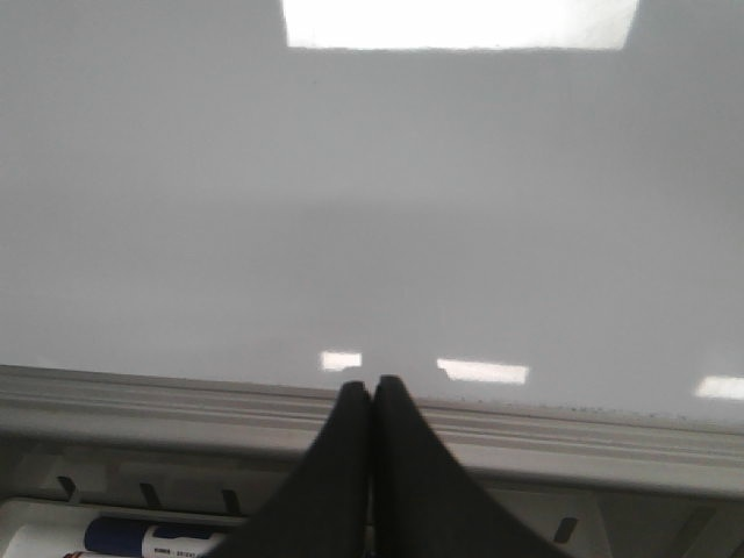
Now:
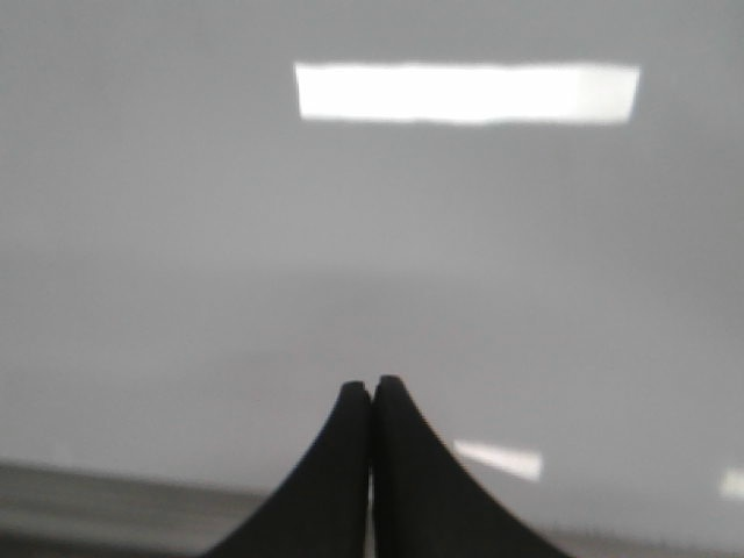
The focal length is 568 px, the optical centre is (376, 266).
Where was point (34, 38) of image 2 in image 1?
out of view
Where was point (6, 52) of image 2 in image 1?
out of view
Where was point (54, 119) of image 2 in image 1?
out of view
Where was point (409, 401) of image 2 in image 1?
on the gripper
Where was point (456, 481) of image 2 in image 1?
on the gripper
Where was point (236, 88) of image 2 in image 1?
out of view
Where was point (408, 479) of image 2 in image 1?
on the gripper
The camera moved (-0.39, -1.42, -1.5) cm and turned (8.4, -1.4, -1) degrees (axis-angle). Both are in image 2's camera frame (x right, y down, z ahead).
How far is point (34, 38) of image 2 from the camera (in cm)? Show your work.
Same point in image 1: out of view, so can't triangulate
Depth ≈ 22.1 cm
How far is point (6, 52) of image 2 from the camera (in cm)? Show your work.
Same point in image 1: out of view, so can't triangulate
Depth ≈ 22.1 cm
